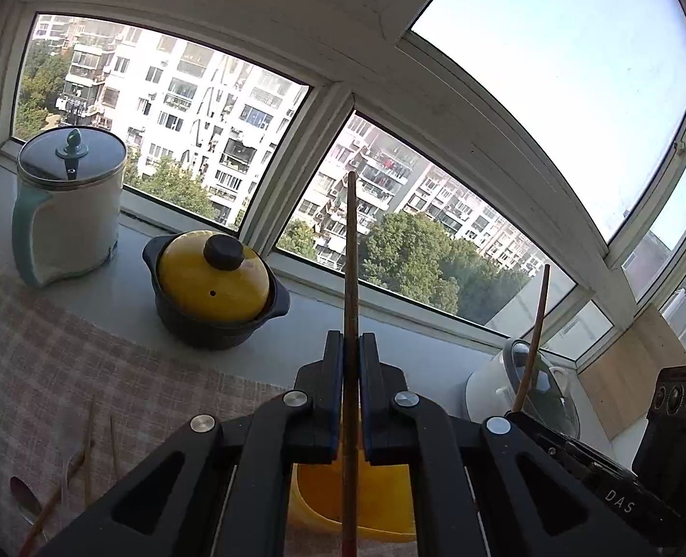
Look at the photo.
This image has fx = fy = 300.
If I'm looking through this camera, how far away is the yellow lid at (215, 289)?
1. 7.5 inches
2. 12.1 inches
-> 2
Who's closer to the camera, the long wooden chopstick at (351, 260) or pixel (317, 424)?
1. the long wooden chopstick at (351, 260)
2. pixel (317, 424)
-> 2
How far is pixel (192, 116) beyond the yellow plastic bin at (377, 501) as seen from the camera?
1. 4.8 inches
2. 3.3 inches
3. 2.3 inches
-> 1
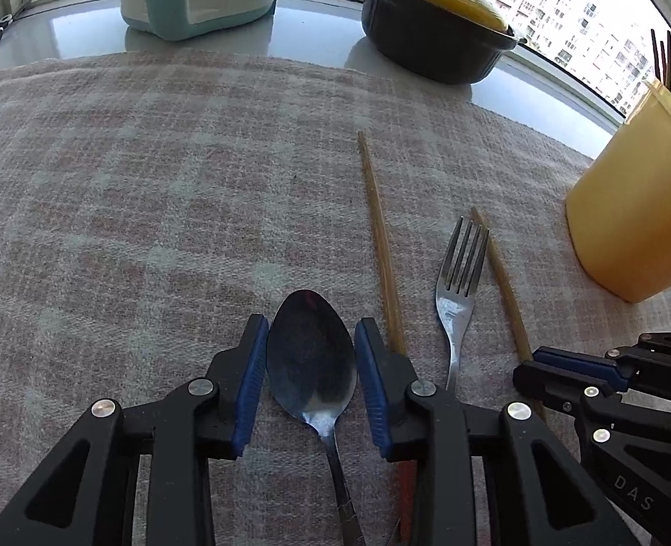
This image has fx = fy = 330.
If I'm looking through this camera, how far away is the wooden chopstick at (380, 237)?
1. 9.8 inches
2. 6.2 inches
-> 2
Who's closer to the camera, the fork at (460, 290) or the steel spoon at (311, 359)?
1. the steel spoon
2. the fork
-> 1
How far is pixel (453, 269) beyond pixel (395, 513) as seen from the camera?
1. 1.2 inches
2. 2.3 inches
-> 2
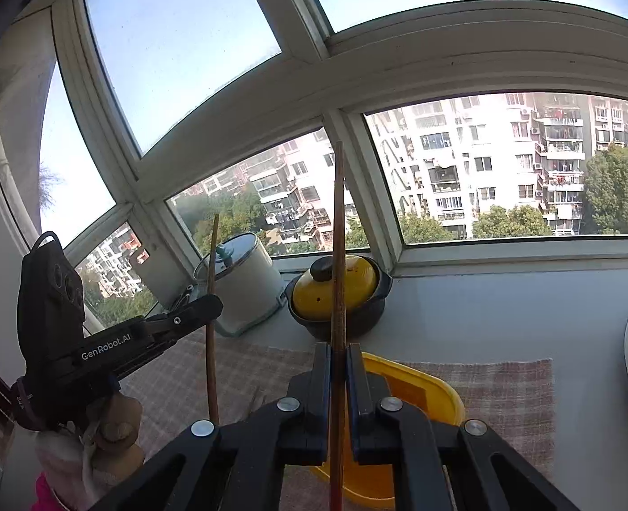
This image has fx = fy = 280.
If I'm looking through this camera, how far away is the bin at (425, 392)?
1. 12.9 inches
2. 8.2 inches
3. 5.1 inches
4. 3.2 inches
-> 2
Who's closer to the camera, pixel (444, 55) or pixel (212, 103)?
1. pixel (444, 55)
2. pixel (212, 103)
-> 1
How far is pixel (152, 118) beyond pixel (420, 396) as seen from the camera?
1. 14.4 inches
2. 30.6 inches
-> 1
